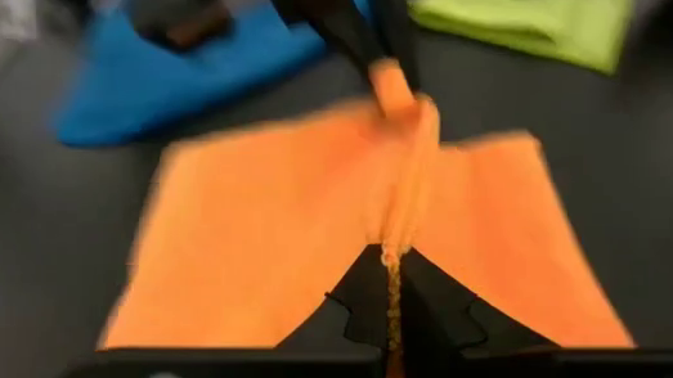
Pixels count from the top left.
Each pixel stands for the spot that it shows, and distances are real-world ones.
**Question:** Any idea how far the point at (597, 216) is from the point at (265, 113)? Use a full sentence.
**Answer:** Going straight from the point at (597, 216) to the point at (265, 113) covers 0.213 m.

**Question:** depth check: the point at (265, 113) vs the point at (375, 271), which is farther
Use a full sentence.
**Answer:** In terms of distance to the camera, between the point at (265, 113) and the point at (375, 271) the larger belongs to the point at (265, 113).

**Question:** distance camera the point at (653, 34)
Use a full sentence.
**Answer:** The photo places the point at (653, 34) at a depth of 0.314 m.

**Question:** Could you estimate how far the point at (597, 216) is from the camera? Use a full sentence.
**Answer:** The point at (597, 216) has a depth from the camera of 0.213 m.

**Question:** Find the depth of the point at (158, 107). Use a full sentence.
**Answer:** Relative to the camera, the point at (158, 107) sits at a depth of 0.291 m.

